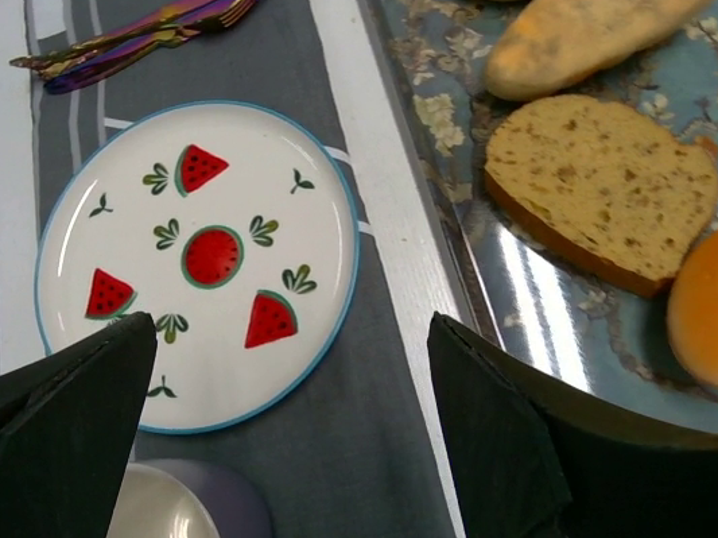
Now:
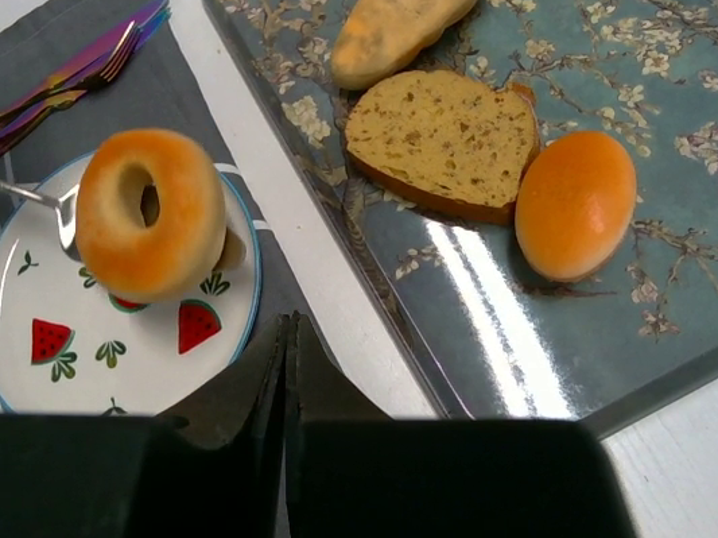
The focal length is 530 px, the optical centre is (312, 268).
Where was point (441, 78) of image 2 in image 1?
[614, 112]
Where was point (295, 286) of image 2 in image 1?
[388, 305]
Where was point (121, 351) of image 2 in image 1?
[183, 327]
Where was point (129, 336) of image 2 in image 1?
[195, 313]
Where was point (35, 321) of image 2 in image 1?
[98, 271]
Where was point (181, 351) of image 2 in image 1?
[247, 344]
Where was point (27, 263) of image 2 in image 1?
[101, 207]
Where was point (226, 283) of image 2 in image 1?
[313, 283]
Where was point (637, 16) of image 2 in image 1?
out of view
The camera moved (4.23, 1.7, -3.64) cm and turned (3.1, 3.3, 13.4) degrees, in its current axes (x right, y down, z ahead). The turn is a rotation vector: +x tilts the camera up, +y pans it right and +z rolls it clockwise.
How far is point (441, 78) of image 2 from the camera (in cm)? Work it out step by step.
Match in image 1: (614, 112)
Lens distortion: small
With the camera's turn undone = (614, 112) rotated by (-3.1, -3.3, -13.4) degrees = (532, 87)
Shift in x = 532 - 441 = 91 px
Pixels from centre = 532 - 312 = 220 px
Depth = (focal length · move right - pixels from centre · move ahead) / shift = (530 · 4.23 - 220 · (-3.64)) / 91 = (2241.9 - (-800.8)) / 91 = 3042.7 / 91 = 33.4 cm
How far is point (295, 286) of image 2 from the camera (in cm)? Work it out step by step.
Match in image 1: (388, 305)
Lens distortion: small
With the camera's turn undone = (388, 305) rotated by (-3.1, -3.3, -13.4) degrees = (367, 318)
Shift in x = 367 - 295 = 72 px
Pixels from centre = 367 - 312 = 55 px
Depth = (focal length · move right - pixels from centre · move ahead) / shift = (530 · 4.23 - 55 · (-3.64)) / 72 = (2241.9 - (-200.2)) / 72 = 2442.1 / 72 = 33.9 cm
